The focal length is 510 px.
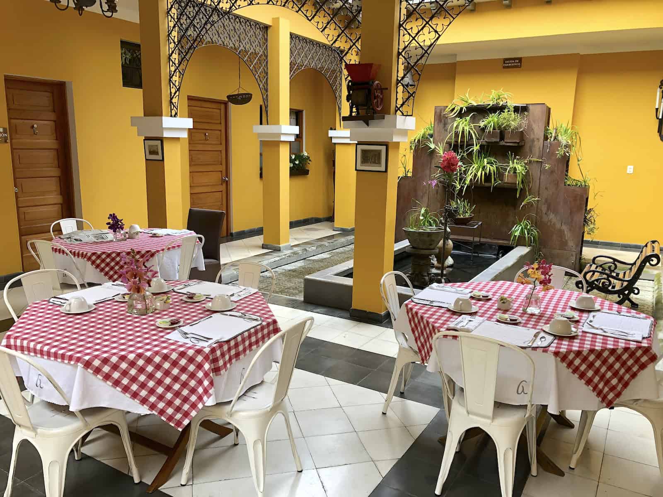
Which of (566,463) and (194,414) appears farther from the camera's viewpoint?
(566,463)

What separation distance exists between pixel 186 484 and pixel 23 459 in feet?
2.83

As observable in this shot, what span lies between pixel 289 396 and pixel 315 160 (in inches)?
290

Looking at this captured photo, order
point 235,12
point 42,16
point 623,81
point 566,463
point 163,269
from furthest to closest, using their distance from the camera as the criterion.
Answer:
point 623,81 → point 235,12 → point 42,16 → point 163,269 → point 566,463

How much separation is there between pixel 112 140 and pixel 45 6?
61.7 inches

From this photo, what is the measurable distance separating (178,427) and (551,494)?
5.55 feet

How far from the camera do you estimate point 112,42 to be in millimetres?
6117

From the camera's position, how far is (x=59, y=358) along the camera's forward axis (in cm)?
205

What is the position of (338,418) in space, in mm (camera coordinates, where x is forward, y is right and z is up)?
(2920, 42, -978)

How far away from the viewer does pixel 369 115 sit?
13.6ft

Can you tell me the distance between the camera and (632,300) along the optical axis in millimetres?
5398

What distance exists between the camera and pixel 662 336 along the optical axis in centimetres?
393

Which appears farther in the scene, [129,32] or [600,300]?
[129,32]

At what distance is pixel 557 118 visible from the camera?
26.1 feet

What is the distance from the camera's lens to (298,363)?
366 cm

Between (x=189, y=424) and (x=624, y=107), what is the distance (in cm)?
794

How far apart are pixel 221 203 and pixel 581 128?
5.90 metres

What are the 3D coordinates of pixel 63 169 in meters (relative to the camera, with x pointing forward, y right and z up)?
(5.93, -3.14, 0.92)

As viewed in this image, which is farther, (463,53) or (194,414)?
(463,53)

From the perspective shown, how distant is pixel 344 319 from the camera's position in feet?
15.1

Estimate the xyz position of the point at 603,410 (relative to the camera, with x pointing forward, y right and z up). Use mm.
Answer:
(3061, 1646, -980)

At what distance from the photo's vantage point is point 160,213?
5.46 metres

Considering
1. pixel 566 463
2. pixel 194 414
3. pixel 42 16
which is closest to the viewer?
pixel 194 414
